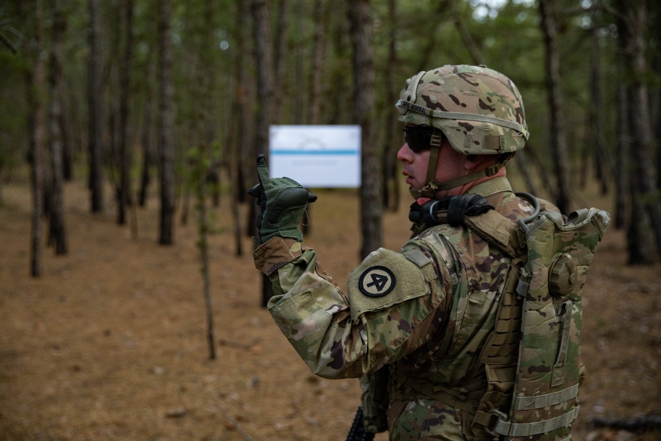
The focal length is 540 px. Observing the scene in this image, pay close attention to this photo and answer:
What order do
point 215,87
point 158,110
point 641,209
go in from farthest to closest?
point 158,110
point 215,87
point 641,209

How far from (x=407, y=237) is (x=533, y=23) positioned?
5.85m

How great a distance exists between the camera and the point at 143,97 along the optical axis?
21.0m

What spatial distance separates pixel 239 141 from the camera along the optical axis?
16.2 metres

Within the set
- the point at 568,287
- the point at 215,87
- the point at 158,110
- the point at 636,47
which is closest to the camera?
the point at 568,287

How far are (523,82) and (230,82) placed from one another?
17346 millimetres

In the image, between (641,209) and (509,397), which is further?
(641,209)

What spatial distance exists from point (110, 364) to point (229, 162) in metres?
12.9

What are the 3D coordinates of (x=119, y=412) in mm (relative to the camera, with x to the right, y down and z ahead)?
(-1943, 1769, 4973)

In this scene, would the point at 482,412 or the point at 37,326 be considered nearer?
the point at 482,412

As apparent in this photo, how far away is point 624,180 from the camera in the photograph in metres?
12.8

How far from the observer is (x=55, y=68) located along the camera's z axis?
9.41m

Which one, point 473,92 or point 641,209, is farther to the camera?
point 641,209

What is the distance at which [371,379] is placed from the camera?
2320 millimetres

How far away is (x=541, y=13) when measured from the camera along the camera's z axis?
6.88 m

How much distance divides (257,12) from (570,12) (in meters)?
4.33

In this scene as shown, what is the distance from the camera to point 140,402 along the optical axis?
516 centimetres

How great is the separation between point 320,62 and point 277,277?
38.7 ft

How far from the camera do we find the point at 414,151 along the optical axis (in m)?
2.11

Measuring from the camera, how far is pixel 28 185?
1852cm

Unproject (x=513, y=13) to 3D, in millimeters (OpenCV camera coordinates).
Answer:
(3283, -3703, 9641)

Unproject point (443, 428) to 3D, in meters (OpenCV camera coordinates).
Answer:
(0.41, 0.76, 1.96)

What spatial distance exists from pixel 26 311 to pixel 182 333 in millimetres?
2273
